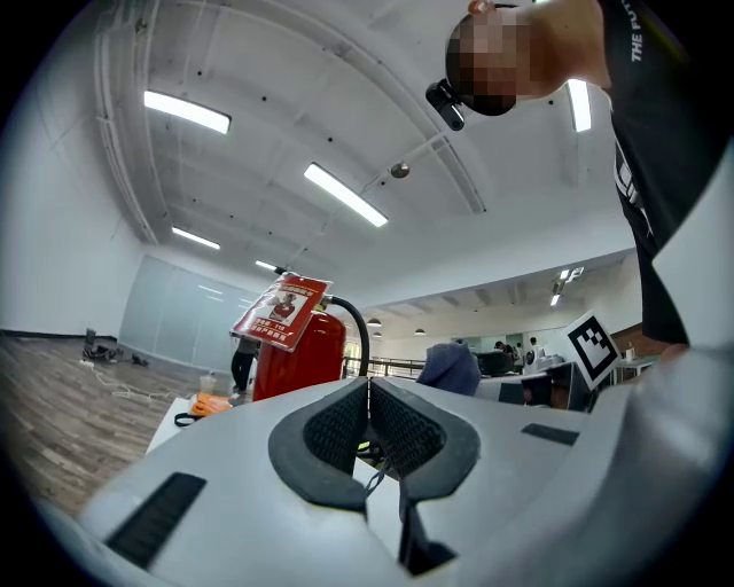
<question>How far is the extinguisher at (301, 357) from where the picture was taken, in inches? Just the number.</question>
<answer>8.7</answer>
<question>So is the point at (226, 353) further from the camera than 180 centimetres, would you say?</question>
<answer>Yes</answer>
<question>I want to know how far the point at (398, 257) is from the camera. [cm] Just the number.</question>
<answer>378.4</answer>
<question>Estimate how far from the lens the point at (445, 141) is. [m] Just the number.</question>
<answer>1.657</answer>
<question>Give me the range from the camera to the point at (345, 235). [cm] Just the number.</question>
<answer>413.5</answer>
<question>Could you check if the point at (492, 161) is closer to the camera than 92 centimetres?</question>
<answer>No</answer>
